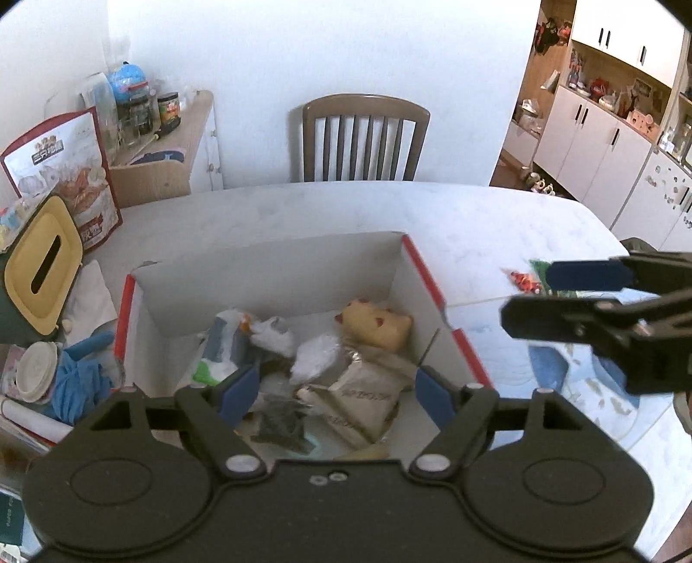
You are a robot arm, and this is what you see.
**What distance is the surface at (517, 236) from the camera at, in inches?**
20.6

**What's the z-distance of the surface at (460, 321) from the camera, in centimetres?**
38.8

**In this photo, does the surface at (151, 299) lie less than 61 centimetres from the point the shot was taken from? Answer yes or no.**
yes

